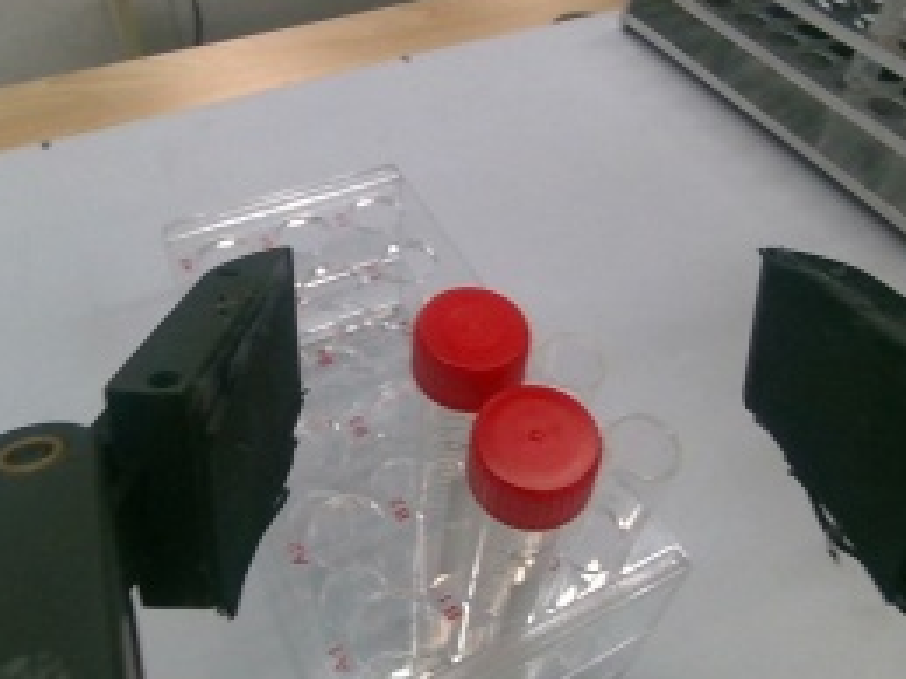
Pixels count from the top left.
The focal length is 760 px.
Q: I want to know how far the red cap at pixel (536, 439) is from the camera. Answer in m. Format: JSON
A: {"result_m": 0.119}
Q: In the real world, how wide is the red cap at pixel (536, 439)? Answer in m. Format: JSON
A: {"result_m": 0.020}
